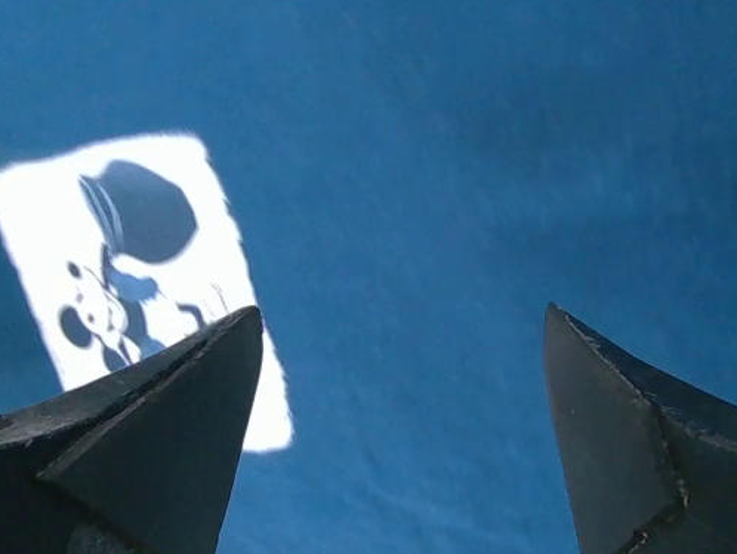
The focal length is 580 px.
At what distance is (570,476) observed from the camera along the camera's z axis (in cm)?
12.0

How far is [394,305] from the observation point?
0.261 metres

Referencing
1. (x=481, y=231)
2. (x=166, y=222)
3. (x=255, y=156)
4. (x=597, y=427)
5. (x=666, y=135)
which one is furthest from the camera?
(x=166, y=222)

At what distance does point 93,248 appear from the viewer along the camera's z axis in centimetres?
34.4

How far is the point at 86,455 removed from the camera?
3.03 inches

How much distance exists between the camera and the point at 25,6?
1.001 feet

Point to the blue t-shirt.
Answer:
[527,119]

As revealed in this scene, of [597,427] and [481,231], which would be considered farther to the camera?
[481,231]

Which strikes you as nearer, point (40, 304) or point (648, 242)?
point (648, 242)

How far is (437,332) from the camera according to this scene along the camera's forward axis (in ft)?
0.839

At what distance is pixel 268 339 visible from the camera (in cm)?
30.4

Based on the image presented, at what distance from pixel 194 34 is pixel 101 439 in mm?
228

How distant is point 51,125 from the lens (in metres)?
0.325

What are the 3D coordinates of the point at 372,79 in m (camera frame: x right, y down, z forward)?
(0.002, -0.079, 0.230)

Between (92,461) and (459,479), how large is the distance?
22.5cm

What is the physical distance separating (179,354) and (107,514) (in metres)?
0.035

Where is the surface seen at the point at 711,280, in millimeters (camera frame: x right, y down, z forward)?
(122, 2, 196)

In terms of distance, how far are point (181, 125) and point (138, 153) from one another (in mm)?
35
